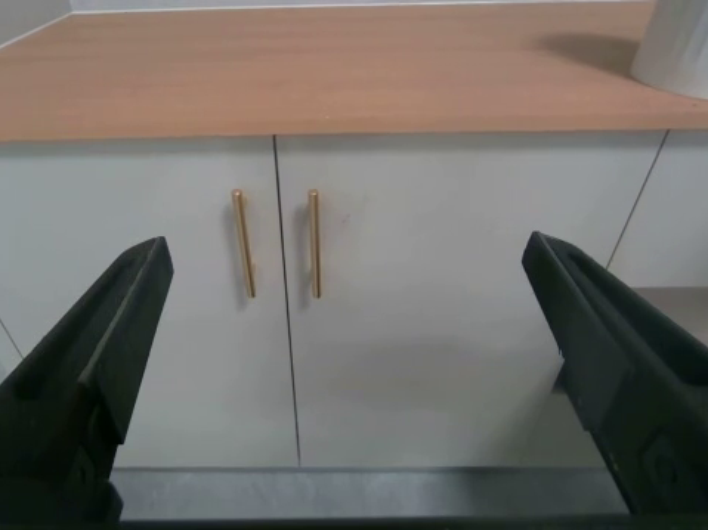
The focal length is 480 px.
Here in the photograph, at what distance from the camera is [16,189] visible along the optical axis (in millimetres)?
472

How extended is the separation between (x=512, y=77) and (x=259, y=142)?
30.6 cm

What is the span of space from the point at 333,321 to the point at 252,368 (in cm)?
15.1

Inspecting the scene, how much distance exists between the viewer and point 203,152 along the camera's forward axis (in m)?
0.469

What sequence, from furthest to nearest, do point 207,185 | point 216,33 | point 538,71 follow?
1. point 216,33
2. point 538,71
3. point 207,185

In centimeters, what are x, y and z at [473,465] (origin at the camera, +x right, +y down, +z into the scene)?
(22.6, 38.6, 93.7)

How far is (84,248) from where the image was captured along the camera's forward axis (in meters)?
0.528

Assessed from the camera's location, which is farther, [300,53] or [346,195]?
[300,53]

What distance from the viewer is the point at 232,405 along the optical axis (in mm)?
748

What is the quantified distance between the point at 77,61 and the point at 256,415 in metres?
0.580

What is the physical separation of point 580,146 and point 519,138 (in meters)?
0.067

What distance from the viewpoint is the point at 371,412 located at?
0.791 metres

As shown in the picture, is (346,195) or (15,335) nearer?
(346,195)

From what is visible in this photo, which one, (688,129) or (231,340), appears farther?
(231,340)

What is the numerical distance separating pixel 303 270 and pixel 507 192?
24.6cm

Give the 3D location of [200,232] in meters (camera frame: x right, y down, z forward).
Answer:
(-0.175, -0.037, 0.530)

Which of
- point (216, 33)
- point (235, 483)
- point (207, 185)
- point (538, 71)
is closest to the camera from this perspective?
point (207, 185)

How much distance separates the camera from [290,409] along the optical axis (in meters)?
0.770

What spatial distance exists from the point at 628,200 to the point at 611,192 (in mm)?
26

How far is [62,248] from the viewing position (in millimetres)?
525

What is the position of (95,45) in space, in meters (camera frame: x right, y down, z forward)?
(-0.384, -0.326, 0.680)

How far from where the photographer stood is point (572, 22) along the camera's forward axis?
0.825 meters

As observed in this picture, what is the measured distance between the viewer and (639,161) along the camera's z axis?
0.527m
